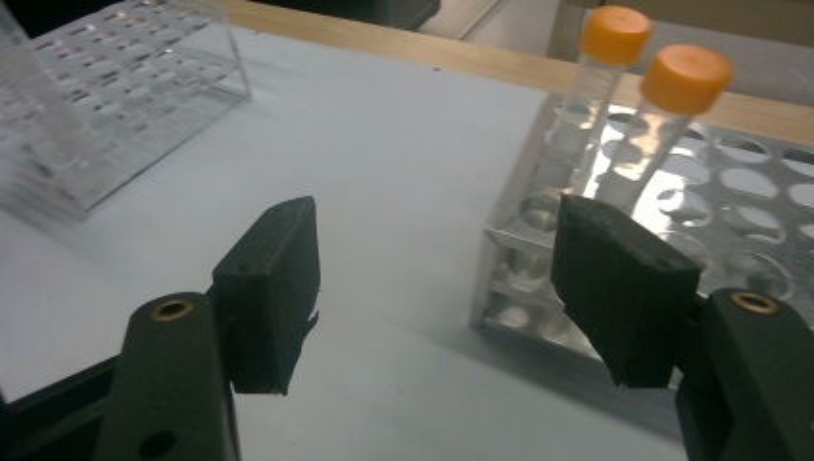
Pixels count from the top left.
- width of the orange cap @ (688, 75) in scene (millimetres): 19
